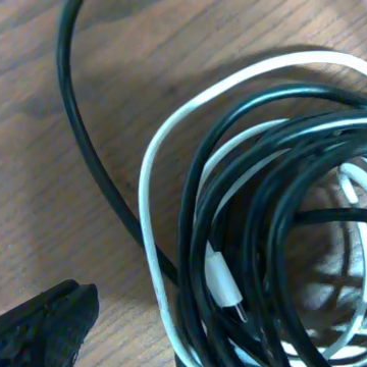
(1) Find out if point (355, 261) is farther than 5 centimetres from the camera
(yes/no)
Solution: yes
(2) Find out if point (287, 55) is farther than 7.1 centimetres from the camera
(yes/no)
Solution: yes
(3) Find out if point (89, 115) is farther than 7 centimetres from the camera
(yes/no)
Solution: yes
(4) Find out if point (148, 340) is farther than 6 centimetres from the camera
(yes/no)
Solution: yes
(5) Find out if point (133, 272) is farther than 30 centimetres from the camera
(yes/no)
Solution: no
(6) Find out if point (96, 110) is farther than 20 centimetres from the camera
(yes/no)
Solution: no
